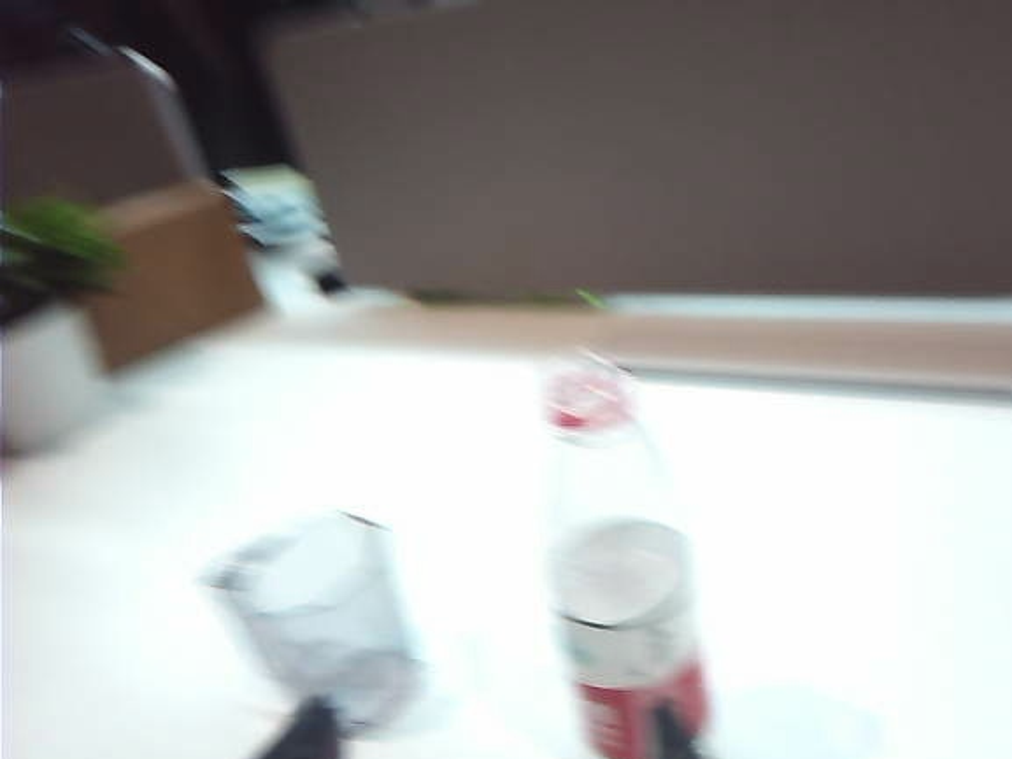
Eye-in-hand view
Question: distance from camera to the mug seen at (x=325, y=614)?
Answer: 39.7cm

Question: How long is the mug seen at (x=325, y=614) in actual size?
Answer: 12.2cm

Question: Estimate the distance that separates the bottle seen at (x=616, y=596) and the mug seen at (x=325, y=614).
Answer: 17.1cm

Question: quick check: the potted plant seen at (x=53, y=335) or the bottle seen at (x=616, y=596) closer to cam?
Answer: the bottle

